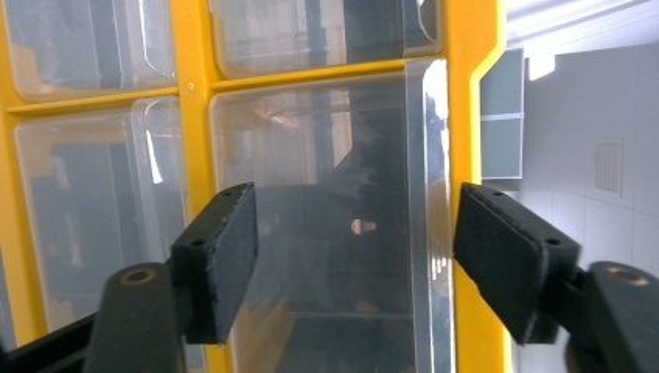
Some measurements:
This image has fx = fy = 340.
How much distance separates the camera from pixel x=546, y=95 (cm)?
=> Close to 206.6 cm.
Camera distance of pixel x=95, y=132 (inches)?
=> Estimated at 5.5 in.
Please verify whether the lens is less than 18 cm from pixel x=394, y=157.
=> yes
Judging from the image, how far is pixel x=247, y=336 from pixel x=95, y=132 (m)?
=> Just about 0.105 m.
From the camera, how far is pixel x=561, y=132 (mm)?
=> Estimated at 2060 mm.
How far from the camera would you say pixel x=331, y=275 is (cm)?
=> I'd estimate 11.6 cm.
